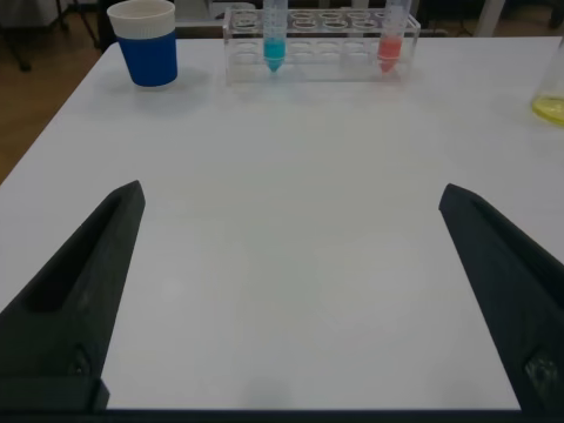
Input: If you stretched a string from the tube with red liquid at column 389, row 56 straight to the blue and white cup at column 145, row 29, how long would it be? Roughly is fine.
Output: Approximately 30cm.
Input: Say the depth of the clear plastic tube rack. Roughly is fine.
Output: Around 58cm.
